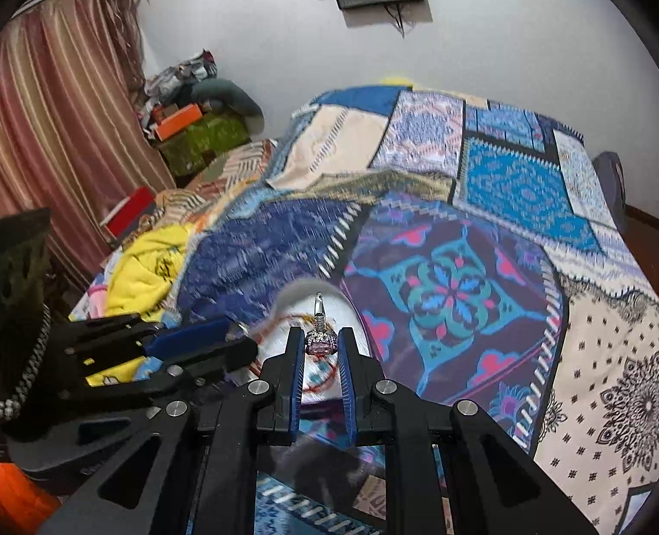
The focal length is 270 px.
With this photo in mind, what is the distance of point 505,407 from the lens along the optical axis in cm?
13.9

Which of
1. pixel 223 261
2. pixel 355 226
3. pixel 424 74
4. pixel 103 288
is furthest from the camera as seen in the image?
pixel 424 74

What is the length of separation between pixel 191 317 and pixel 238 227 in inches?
4.79

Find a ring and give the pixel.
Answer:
[321, 337]

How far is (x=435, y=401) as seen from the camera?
159 mm

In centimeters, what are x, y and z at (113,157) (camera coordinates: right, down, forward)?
(-140.7, -73.7, 120.2)

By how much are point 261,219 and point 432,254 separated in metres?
0.190

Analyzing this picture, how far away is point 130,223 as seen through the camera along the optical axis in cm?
93.8

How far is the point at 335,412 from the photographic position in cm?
16.4

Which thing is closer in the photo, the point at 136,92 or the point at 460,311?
the point at 460,311

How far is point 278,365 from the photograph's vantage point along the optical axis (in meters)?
0.090

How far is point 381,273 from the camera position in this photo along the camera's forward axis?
0.216 metres

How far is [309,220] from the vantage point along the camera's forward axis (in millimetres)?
268

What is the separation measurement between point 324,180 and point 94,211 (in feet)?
5.484

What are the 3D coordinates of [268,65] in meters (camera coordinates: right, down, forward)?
(-0.343, -1.196, 1.196)

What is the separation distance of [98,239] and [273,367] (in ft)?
5.988

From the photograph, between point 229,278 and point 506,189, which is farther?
point 506,189

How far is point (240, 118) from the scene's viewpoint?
1489mm
